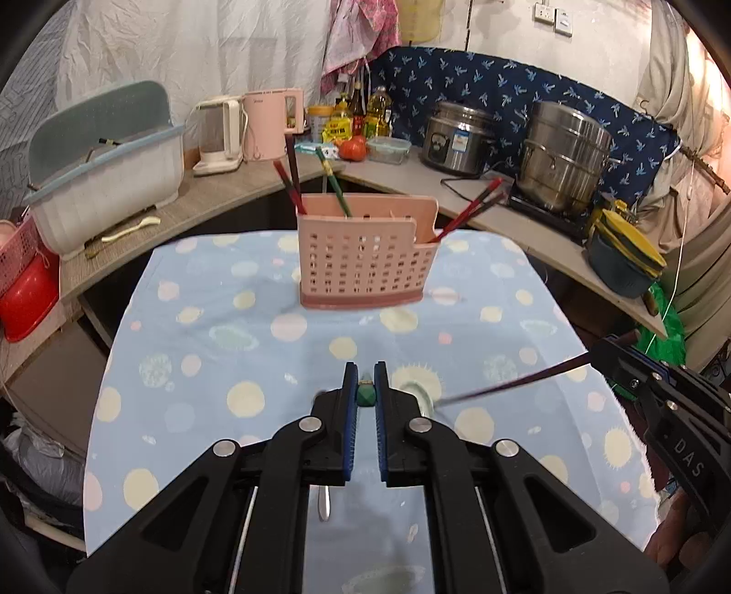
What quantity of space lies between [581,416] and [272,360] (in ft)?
1.369

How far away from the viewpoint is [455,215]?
654mm

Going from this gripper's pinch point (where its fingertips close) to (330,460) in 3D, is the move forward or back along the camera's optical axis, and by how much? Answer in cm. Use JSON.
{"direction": "back", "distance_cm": 6.5}

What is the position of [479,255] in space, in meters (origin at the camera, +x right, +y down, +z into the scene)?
(0.224, -0.082, 0.519)

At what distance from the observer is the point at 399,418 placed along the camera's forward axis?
0.269 ft

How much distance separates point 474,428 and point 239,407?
0.265 meters

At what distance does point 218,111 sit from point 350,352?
0.748m

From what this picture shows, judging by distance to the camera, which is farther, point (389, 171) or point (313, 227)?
point (389, 171)

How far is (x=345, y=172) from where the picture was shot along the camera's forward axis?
0.790m

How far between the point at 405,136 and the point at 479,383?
1304 millimetres

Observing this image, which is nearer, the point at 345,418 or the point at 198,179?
the point at 345,418

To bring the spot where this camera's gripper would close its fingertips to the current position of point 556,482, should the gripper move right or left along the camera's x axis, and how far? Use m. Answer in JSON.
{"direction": "right", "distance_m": 0.045}

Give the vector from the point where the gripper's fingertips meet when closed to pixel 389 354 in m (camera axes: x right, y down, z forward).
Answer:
(0.030, 0.038, 0.220)

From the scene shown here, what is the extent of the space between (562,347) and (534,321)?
64 mm

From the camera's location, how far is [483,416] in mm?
290

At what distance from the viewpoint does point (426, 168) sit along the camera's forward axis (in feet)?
3.046

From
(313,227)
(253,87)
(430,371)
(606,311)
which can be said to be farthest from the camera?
(253,87)

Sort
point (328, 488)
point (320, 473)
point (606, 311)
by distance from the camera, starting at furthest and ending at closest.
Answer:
1. point (606, 311)
2. point (328, 488)
3. point (320, 473)

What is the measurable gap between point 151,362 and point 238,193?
0.416 metres

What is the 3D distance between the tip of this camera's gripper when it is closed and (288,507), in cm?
8.9

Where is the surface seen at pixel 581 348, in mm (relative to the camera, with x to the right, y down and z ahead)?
(358, 86, 359)

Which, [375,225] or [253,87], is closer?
[375,225]

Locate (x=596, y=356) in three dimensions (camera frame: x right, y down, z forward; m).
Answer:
(0.133, 0.034, 0.119)

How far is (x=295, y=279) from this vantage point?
430 millimetres

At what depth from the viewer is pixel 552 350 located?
355 mm

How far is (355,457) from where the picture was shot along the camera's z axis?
0.251m

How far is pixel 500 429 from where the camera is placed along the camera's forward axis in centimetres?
27.5
